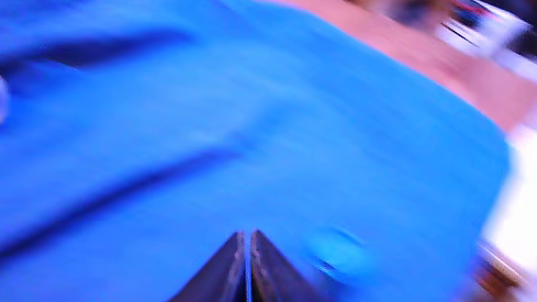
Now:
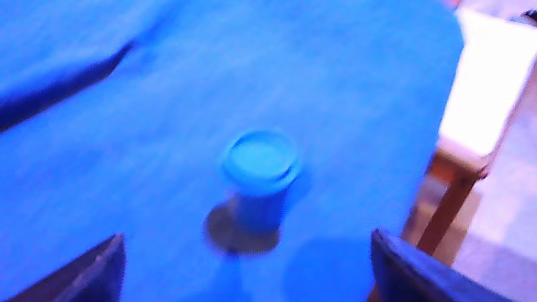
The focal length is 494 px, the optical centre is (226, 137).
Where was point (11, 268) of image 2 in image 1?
[147, 298]
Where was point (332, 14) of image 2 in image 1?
[403, 133]
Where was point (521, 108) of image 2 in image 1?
out of view
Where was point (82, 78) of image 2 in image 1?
[202, 157]
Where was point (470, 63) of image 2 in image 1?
[526, 178]
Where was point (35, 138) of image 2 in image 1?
[165, 200]
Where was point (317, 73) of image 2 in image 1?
[386, 182]
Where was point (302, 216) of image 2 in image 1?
[362, 301]
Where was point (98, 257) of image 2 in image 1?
on the gripper
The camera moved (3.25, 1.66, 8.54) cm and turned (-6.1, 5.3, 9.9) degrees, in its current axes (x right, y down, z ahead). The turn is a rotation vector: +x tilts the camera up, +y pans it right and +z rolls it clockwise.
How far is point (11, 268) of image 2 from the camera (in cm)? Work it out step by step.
Match in image 1: (147, 298)
Lens distortion: small
Corrected for the turn = (147, 298) rotated by (6.1, -5.3, -9.9) degrees = (127, 259)
Disparity in x = 127 − 11 = 116 px
Pixels from centre = 127 − 226 = -99 px
Depth = (focal length × move right − pixels from centre × move ahead) / disparity = (494 × 3.25 − (-99) × 8.54) / 116 = (1605.5 − (-845.46)) / 116 = 2450.96 / 116 = 21.1 cm
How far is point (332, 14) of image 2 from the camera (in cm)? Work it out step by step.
Match in image 1: (403, 133)
Lens distortion: small
Corrected for the turn = (403, 133) rotated by (6.1, -5.3, -9.9) degrees = (347, 55)
Disparity in y = 55 − 14 = 41 px
Pixels from centre = 55 − 137 = -82 px
Depth = (focal length × move down − pixels from centre × move ahead) / disparity = (494 × 1.66 − (-82) × 8.54) / 41 = (820.04 − (-700.28)) / 41 = 1520.32 / 41 = 37.1 cm
